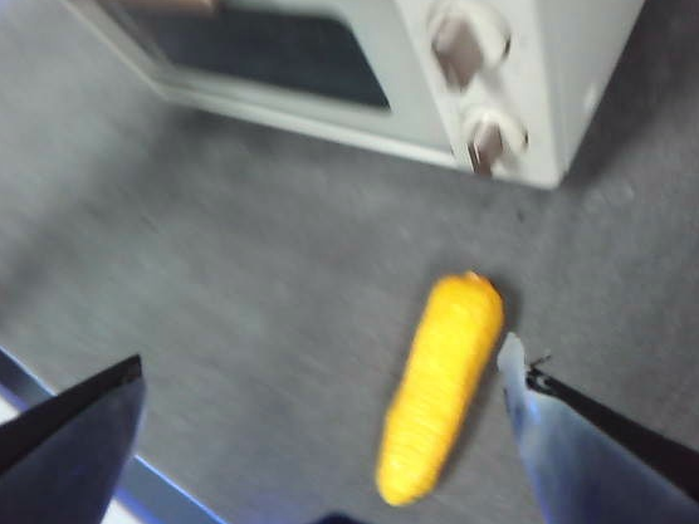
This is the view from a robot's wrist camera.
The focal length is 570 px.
The longest visible dimension of the corn is 14.0 cm.
The span of the corn from edge to edge is 3.8 cm.
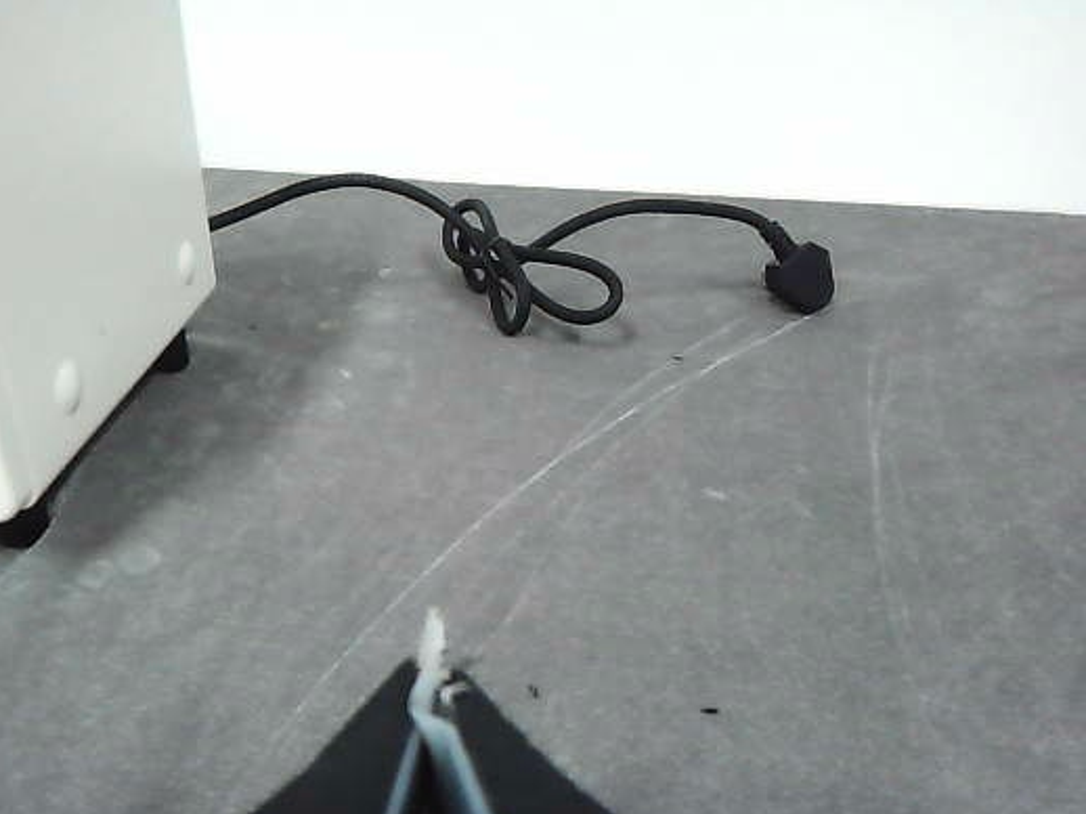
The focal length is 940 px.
The span of the plug from edge to edge is 3.3 cm.
